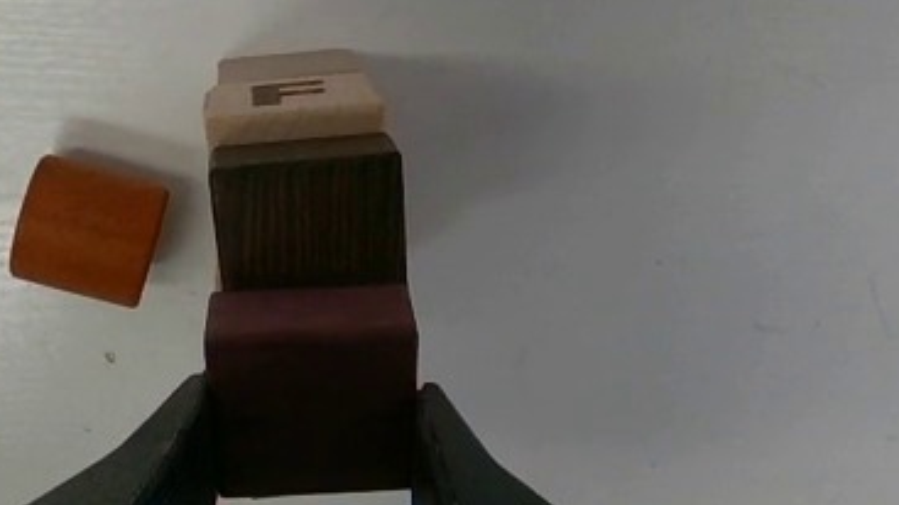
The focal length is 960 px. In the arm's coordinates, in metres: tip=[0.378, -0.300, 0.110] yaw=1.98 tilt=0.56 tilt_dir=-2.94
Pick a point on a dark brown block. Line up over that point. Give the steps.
Dark brown block: pixel (307, 207)
Where the gripper would land: (315, 392)
Error right in the picture ≈ -0.001 m
Error up in the picture ≈ 0.028 m
Picture right, in the arm's axes = (cos(yaw), sin(yaw)) = (cos(1.98), sin(1.98)) = (-0.398, 0.917)
Picture up, in the arm's axes = (-sin(yaw), cos(yaw)) = (-0.917, -0.398)
Move = error right * picture right + error up * picture up = -0.001 * (-0.398, 0.917) + 0.028 * (-0.917, -0.398) = (-0.025, -0.012) m
Goal = tip + move = (0.378, -0.300) + (-0.025, -0.012) = (0.353, -0.312) m
Length of the move = sqrt((-0.025)^2 + (-0.012)^2) = 0.028 m
Lined up already (within 0.02 m)? 0.028 >= 0.02, so no
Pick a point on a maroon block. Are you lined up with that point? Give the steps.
Maroon block: pixel (312, 386)
Where the gripper would land: (315, 392)
Error right in the picture ≈ -0.003 m
Error up in the picture ≈ 0.007 m
Picture right, in the arm's axes = (cos(yaw), sin(yaw)) = (cos(1.98), sin(1.98)) = (-0.398, 0.917)
Picture up, in the arm's axes = (-sin(yaw), cos(yaw)) = (-0.917, -0.398)
Move = error right * picture right + error up * picture up = -0.003 * (-0.398, 0.917) + 0.007 * (-0.917, -0.398) = (-0.005, -0.006) m
Goal = tip + move = (0.378, -0.300) + (-0.005, -0.006) = (0.373, -0.306) m
Length of the move = sqrt((-0.005)^2 + (-0.006)^2) = 0.008 m
Lined up (within 0.02 m)? 0.008 < 0.02, so yes
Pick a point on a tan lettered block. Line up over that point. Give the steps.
Tan lettered block: pixel (295, 96)
Where the gripper would land: (315, 392)
Error right in the picture ≈ -0.001 m
Error up in the picture ≈ 0.041 m
Picture right, in the arm's axes = (cos(yaw), sin(yaw)) = (cos(1.98), sin(1.98)) = (-0.398, 0.917)
Picture up, in the arm's axes = (-sin(yaw), cos(yaw)) = (-0.917, -0.398)
Move = error right * picture right + error up * picture up = -0.001 * (-0.398, 0.917) + 0.041 * (-0.917, -0.398) = (-0.037, -0.017) m
Goal = tip + move = (0.378, -0.300) + (-0.037, -0.017) = (0.341, -0.317) m
Length of the move = sqrt((-0.037)^2 + (-0.017)^2) = 0.041 m
Lined up already (within 0.02 m)? 0.041 >= 0.02, so no
